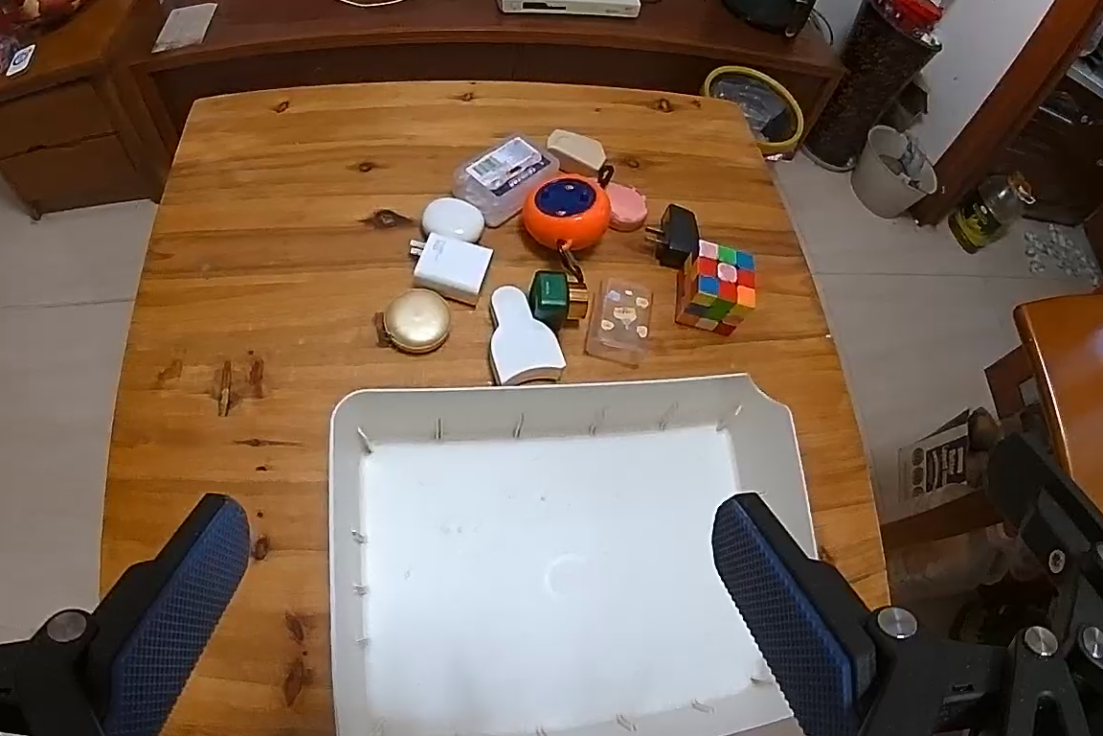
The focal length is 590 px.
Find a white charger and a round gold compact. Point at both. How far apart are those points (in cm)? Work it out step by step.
White charger: pixel (453, 267), depth ≈ 47.4 cm
Round gold compact: pixel (415, 320), depth ≈ 46.2 cm
Offset in the image plane ≈ 5.2 cm
Depth offset = 47.4 − 46.2 = 1.2 cm
Total distance = √(offset in the image plane² + depth offset²) = √(5.2² + 1.2²) = 5.3 cm
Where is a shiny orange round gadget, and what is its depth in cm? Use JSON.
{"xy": [568, 213], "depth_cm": 48.3}
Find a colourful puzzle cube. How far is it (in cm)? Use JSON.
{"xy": [716, 287], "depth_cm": 45.4}
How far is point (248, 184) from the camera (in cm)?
53.5
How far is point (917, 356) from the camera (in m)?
1.258
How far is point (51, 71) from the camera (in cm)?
89.1
